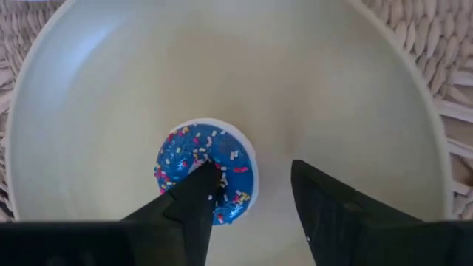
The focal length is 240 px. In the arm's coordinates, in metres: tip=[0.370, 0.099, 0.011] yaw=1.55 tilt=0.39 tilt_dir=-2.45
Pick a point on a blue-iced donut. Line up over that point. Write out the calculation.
Blue-iced donut: pixel (201, 141)
Spot straight below the gripper: (260, 173)
Gap right in the picture ≈ -0.024 m
Gap up in the picture ≈ 0.015 m
Picture right, in the arm's axes = (cos(yaw), sin(yaw)) = (cos(1.55), sin(1.55)) = (0.021, 1.000)
Picture up, in the arm's axes = (-sin(yaw), cos(yaw)) = (-1.000, 0.021)
Move = gap right * picture right + gap up * picture up = -0.024 * (0.021, 1.000) + 0.015 * (-1.000, 0.021) = (-0.016, -0.024) m
Goal = tip + move = (0.370, 0.099) + (-0.016, -0.024) = (0.354, 0.075) m
Distance to move = sqrt((-0.016)^2 + (-0.024)^2) = 0.029 m
Lined up before moving (within 0.02 m)? 0.029 >= 0.02, so no
